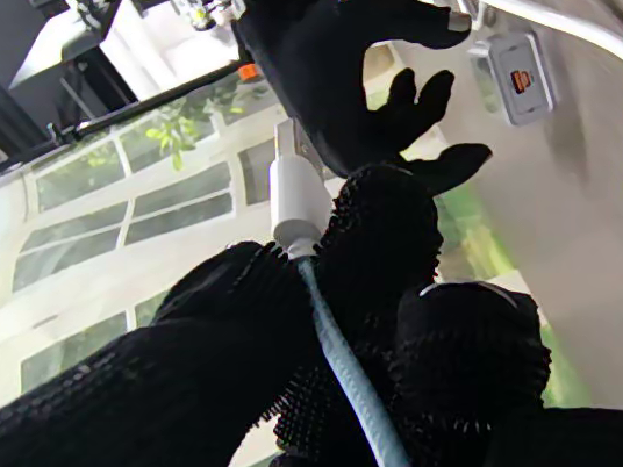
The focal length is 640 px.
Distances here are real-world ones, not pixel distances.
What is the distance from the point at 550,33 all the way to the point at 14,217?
875mm

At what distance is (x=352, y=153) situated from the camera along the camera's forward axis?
0.369 m

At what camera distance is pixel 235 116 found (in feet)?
3.200

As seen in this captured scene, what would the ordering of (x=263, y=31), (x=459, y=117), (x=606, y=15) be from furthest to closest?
1. (x=459, y=117)
2. (x=263, y=31)
3. (x=606, y=15)

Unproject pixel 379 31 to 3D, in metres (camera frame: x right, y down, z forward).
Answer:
(0.037, -0.105, 0.339)

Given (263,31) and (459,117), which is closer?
(263,31)

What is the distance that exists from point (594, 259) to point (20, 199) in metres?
0.879

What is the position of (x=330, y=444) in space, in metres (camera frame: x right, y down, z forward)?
(0.003, 0.032, 0.096)

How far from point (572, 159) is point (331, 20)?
0.489ft

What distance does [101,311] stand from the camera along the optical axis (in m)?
0.817

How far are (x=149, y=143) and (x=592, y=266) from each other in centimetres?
76.3

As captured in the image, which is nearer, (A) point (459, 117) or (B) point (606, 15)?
(B) point (606, 15)

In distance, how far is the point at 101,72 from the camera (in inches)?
113.82

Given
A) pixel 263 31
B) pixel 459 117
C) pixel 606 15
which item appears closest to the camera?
pixel 606 15

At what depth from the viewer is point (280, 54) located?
0.362m

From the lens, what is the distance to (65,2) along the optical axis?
5.151ft

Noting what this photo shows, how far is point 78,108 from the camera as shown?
9.744ft

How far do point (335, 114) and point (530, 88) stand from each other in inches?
4.37

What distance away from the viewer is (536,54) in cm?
33.1

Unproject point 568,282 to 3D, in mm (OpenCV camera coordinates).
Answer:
(195, 37, 454)

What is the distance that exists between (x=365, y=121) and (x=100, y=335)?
0.538 meters

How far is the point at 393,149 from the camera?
372 mm
